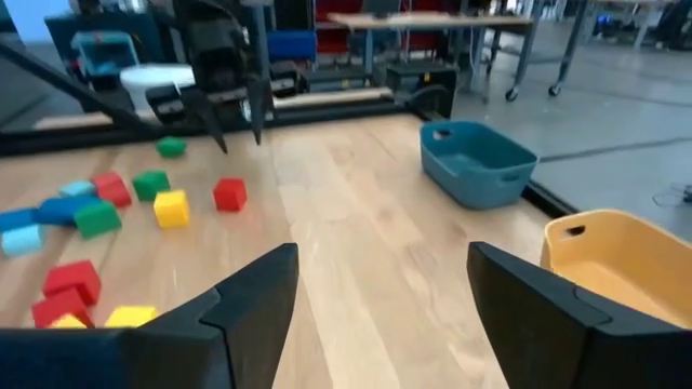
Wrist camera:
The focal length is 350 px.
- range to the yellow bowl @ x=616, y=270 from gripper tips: 334 millimetres
